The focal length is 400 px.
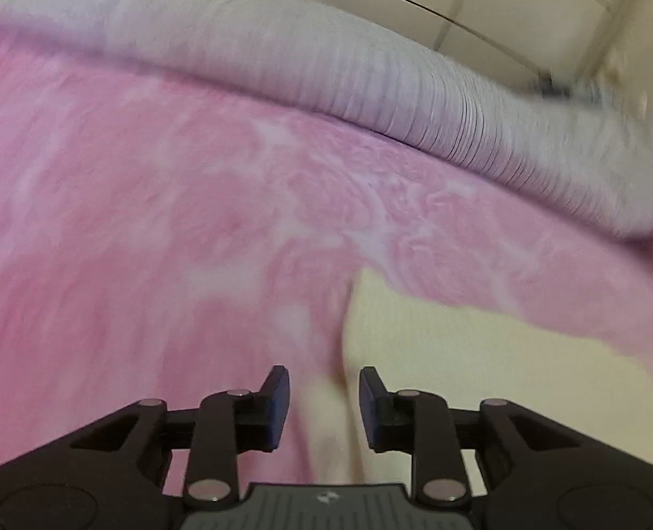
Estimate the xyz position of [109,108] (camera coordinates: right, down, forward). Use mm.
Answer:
(-237, -174, 373)

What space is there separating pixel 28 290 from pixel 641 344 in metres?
0.69

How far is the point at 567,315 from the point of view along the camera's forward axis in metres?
0.41

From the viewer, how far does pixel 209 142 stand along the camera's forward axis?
38.8 centimetres

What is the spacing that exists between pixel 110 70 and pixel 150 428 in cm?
54.1

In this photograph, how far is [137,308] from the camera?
21.3 cm

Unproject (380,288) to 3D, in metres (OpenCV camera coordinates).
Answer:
(0.042, 0.018, 0.312)

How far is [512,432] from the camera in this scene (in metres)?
0.08

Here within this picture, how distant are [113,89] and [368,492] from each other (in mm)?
508

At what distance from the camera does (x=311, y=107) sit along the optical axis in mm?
524

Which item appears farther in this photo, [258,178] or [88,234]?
[258,178]

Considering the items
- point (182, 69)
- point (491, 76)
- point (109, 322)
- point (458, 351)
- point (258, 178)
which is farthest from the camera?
point (491, 76)

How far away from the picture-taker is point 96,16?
418 mm

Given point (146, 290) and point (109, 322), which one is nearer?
point (109, 322)

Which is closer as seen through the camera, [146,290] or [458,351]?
[146,290]

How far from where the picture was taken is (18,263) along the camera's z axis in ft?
0.65

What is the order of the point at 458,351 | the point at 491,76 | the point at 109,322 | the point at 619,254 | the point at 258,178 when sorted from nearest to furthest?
the point at 109,322 → the point at 458,351 → the point at 258,178 → the point at 619,254 → the point at 491,76

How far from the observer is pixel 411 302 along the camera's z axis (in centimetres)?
30.9

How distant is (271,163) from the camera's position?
1.304ft

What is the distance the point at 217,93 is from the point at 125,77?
5.12 inches

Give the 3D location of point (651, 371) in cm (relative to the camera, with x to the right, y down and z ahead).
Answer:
(43.9, 13.8, 39.8)

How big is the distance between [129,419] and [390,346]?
0.648 ft

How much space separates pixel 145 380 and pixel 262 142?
1.017 ft
